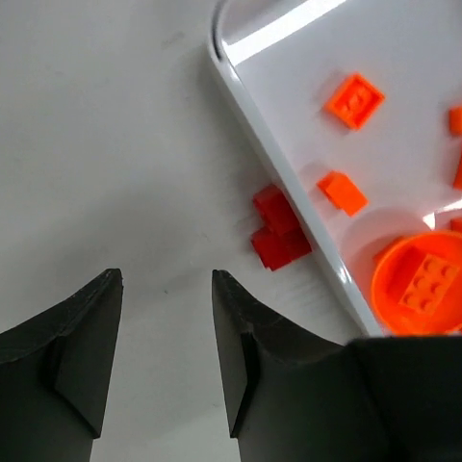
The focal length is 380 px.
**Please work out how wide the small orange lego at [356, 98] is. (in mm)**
Roughly 17 mm.

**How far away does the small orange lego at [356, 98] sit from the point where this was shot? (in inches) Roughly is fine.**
Around 6 in.

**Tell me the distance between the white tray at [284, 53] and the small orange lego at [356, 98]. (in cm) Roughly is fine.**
Approximately 3 cm.

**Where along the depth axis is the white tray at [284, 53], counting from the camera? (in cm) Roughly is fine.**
Close to 15 cm.

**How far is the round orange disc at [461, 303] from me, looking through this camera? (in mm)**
Looks like 156 mm.

